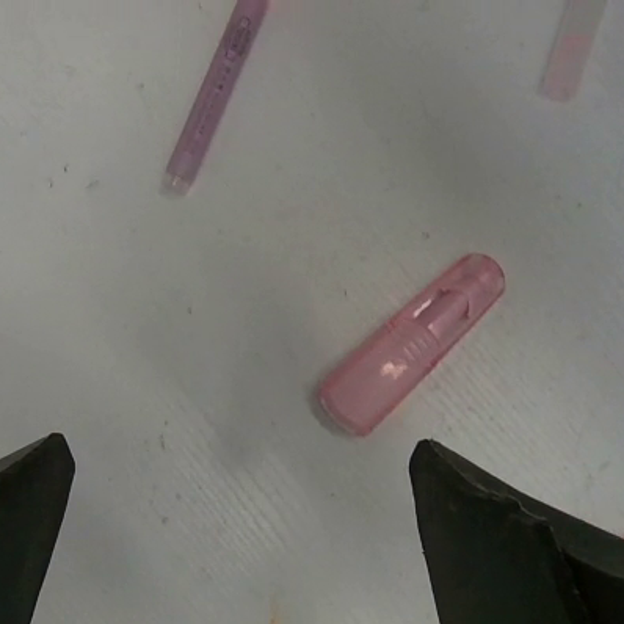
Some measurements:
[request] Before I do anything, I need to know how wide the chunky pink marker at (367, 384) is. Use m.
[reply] About 0.024 m, judging by the image.
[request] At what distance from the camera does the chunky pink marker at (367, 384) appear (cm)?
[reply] 23.6 cm or so.
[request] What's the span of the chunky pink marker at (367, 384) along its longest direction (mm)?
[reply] It's 85 mm long.
